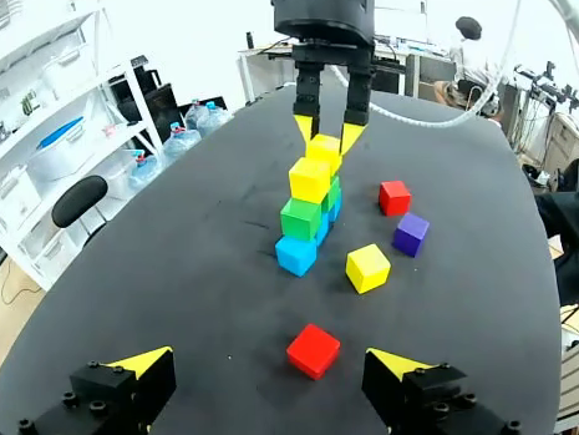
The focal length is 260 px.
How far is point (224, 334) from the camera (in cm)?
23.9
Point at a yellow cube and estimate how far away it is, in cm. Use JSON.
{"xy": [367, 263], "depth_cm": 22.7}
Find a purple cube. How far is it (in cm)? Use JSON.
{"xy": [411, 231], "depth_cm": 24.1}
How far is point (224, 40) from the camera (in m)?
2.029
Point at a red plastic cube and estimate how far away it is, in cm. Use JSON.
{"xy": [314, 349], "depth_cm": 18.7}
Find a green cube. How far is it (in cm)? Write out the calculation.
Pixel: (300, 218)
Edges: (295, 239), (304, 202)
Apparent size = √((304 - 295)² + (239 - 202)²) = 38 px
True size ≈ 3.6 cm
Distance = focal length · true size / apparent size = 260 · 3.6 / 38 = 24.6 cm
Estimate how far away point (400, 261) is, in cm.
25.7
